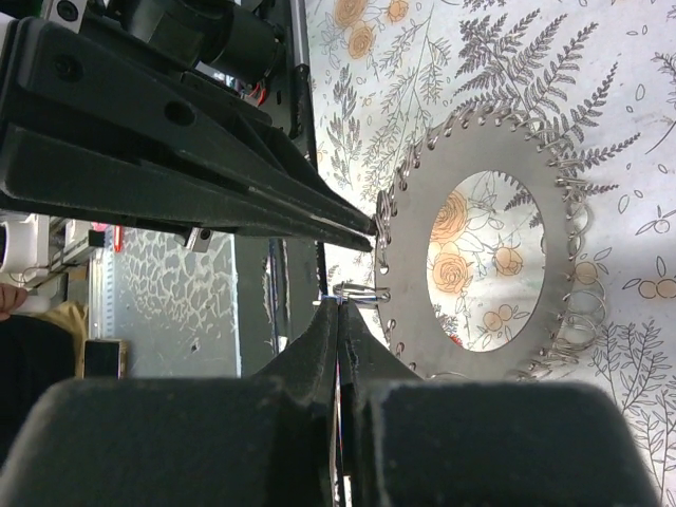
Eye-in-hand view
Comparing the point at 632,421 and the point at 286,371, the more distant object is the point at 632,421.
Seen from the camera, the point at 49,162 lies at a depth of 119 millimetres.
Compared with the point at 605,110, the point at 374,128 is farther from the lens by 108 millimetres.
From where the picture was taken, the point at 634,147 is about 218 millimetres away.
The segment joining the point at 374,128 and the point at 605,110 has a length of 163 millimetres.
